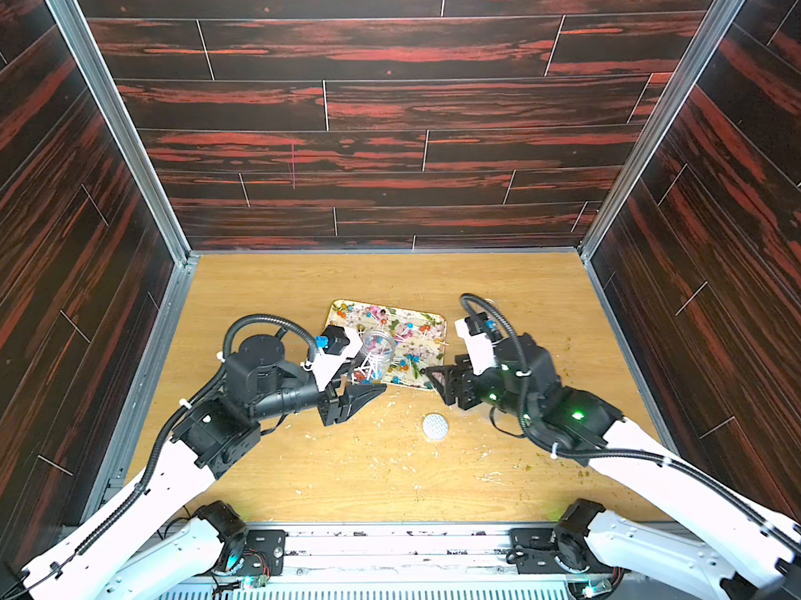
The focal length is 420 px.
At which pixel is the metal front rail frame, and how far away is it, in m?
(328, 561), 0.750 m
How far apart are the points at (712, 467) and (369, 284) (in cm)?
82.6
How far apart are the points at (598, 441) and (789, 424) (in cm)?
42.0
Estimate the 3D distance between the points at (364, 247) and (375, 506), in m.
0.71
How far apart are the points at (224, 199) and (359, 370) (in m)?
0.68
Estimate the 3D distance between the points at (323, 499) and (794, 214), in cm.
91.7
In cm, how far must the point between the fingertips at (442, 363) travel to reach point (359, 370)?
19.1
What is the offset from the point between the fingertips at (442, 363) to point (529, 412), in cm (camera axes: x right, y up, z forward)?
7.9, -3.2, -19.7
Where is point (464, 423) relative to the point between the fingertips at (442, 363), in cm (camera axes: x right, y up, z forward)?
7.6, -15.3, 14.8
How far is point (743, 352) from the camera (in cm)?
73.9
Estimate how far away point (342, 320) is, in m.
1.06
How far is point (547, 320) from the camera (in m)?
1.08
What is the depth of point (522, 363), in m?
0.53
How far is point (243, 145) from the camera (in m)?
0.97
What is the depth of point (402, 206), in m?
1.14
